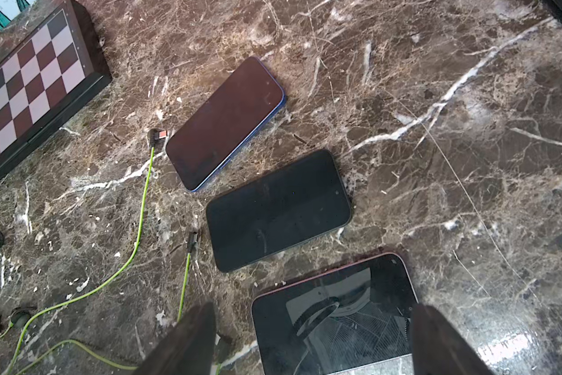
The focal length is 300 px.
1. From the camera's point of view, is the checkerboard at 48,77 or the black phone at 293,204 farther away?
the checkerboard
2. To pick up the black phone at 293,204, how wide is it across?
about 2.7 in
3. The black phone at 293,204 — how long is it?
about 5.7 in
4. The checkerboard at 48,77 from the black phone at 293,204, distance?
about 15.2 in
